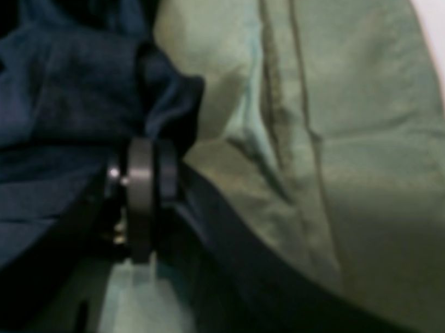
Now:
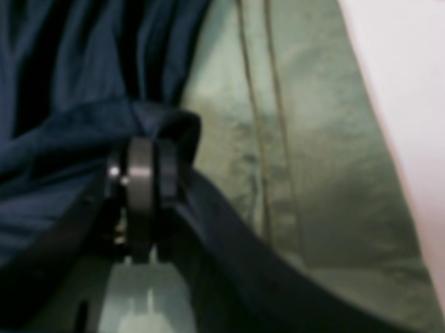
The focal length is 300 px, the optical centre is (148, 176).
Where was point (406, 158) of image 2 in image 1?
[435, 22]
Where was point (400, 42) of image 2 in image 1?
out of view
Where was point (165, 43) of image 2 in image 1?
out of view
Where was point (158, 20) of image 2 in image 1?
out of view
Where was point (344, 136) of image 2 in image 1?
[361, 0]
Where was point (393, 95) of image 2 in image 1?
out of view
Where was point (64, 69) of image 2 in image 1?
out of view
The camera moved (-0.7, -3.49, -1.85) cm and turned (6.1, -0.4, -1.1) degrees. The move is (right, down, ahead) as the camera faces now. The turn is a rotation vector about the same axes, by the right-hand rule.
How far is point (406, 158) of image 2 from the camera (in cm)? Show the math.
Same point in image 1: (435, 22)
Lens distortion: too large to triangulate
Depth: about 13.1 cm
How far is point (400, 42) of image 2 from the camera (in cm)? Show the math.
Same point in image 1: out of view, so can't triangulate
Depth: about 14.0 cm
